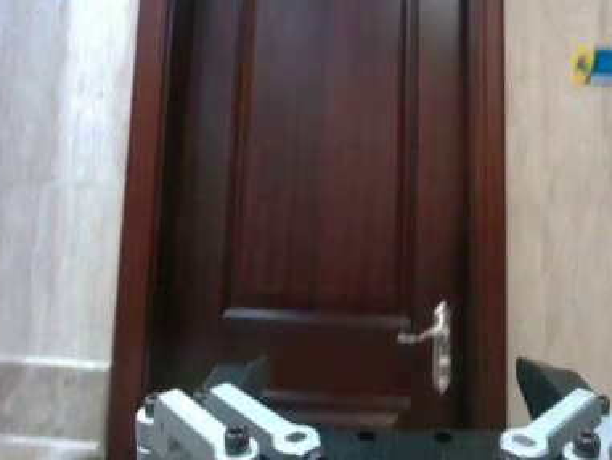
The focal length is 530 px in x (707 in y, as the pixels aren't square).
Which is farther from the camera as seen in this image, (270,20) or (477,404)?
(270,20)

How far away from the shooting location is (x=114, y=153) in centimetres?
117.6

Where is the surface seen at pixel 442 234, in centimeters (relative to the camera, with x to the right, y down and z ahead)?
(31.1, 0.7, 115.1)

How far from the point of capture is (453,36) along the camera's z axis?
1192 millimetres

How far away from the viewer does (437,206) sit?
1.16m

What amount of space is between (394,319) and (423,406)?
5.98 inches

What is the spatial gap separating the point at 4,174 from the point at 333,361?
2.533ft

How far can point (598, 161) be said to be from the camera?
1.04 m

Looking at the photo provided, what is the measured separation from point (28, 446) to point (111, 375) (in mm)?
175

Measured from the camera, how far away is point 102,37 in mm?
1203

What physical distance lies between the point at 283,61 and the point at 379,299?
0.48 m

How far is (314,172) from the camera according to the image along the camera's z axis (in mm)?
1208

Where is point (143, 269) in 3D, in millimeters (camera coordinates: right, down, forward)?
(-322, 58, 1106)

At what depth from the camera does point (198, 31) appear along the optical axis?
125.9 centimetres

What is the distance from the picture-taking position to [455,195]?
115.7 centimetres

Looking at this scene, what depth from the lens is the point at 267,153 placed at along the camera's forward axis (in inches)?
48.20

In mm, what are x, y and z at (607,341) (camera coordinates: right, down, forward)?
(612, 171, 996)

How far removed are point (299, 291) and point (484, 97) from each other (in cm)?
51.6

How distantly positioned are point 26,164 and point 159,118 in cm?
30.7

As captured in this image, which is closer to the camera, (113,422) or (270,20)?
(113,422)
